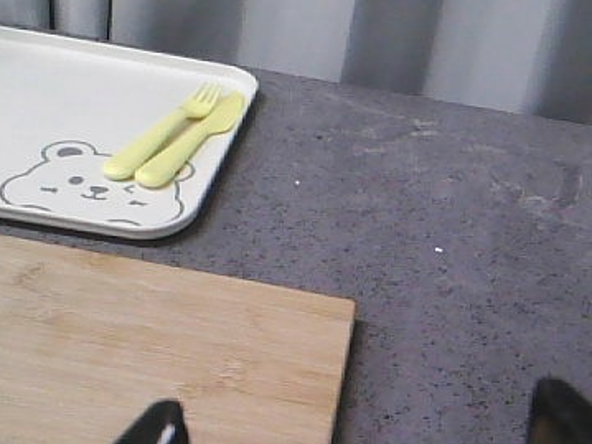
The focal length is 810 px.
Operator: How far off is pixel (x=553, y=278) from whoever took this picture? [centimeters]
Robot: 51.3
Operator: Calculate the distance from pixel (x=259, y=335) to pixel (x=299, y=439). [centimeters]
Robot: 7.0
Operator: Can you tell me whether pixel (x=299, y=439) or pixel (x=310, y=269) is closer to the camera?
Robot: pixel (x=299, y=439)
Operator: What's the camera depth reading for pixel (x=320, y=38)? [centimeters]
Robot: 75.1
Operator: Pixel (x=170, y=279): more than 83 cm from the lens or not? Return a boolean.
Robot: false
Operator: the depth at pixel (x=508, y=334)? [centimeters]
Robot: 46.2
Operator: i need the depth for pixel (x=259, y=335)
[centimeters]
Robot: 41.7
Operator: Not the pixel distance, the real one: how far is pixel (x=310, y=269) from pixel (x=508, y=334)? [centimeters]
Robot: 12.4
